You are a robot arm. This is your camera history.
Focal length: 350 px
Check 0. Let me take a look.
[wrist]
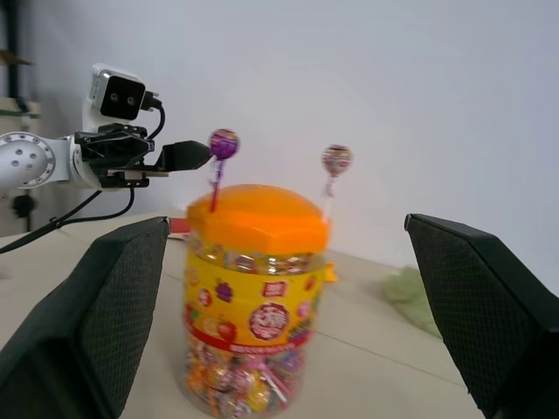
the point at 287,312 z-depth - 10.8 inches.
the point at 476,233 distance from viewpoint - 3.0 inches.
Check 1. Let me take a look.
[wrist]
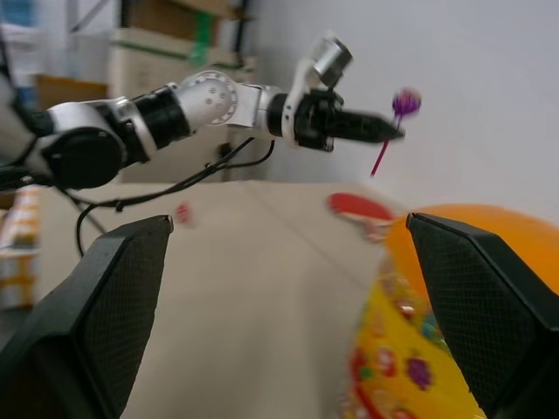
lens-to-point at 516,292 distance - 2.4 inches.
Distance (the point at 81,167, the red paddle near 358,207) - 22.8 inches.
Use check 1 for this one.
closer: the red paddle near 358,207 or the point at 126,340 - The point at 126,340.
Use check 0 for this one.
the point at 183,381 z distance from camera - 13.4 inches.
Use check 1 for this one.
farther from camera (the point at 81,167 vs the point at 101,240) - The point at 81,167.
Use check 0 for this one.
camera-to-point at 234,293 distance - 10.6 inches.
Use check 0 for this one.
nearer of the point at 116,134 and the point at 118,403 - The point at 118,403.
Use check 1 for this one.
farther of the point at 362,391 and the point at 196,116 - The point at 196,116.
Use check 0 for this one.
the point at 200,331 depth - 11.4 inches.
